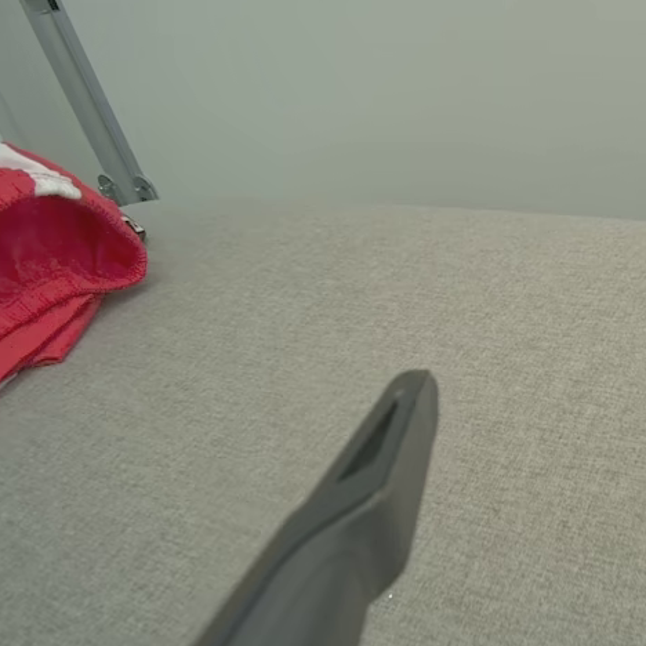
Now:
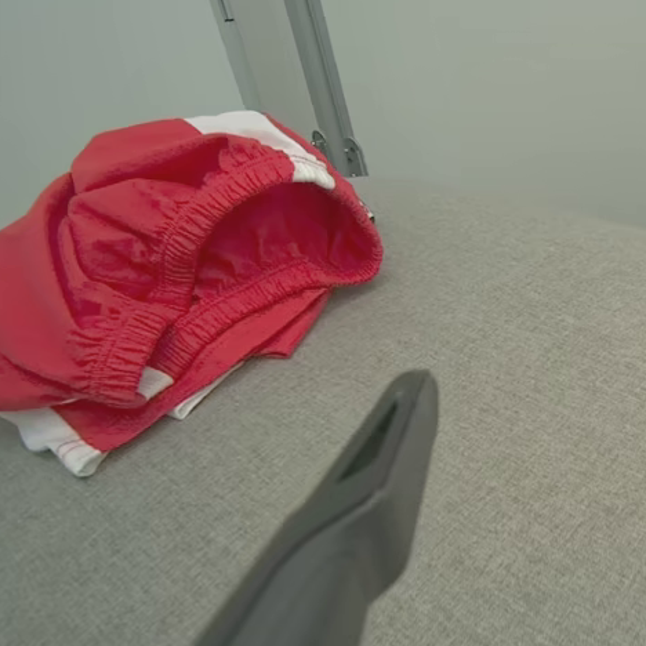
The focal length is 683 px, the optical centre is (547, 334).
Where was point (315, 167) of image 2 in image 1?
[58, 181]
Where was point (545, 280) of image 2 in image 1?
[311, 255]
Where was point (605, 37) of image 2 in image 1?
[367, 43]
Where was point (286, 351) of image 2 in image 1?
[59, 356]
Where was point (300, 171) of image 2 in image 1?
[41, 186]
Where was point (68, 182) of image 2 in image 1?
out of view
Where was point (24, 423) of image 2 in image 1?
out of view
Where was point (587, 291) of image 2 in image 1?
[347, 257]
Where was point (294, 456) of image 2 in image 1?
[71, 436]
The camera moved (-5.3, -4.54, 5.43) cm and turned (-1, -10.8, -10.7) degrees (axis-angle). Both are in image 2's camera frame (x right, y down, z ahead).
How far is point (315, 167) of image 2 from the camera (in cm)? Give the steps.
In image 1: (58, 181)
Lens distortion: too large to triangulate
Depth by eye ≈ 35.0 cm
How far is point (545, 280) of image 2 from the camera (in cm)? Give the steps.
In image 1: (311, 255)
Lens distortion: small
Corrected for the turn = (311, 255) rotated by (1, 10.8, 10.7) degrees = (465, 218)
Disparity in x = 465 - 545 = -80 px
Pixels from centre = 465 - 547 = -82 px
Depth = (focal length * move right - pixels from centre * move ahead) / disparity = (683 * (-5.3) - (-82) * 5.43) / (-80) = (-3619.9 - (-445.26)) / (-80) = -3174.64 / (-80) = 39.7 cm
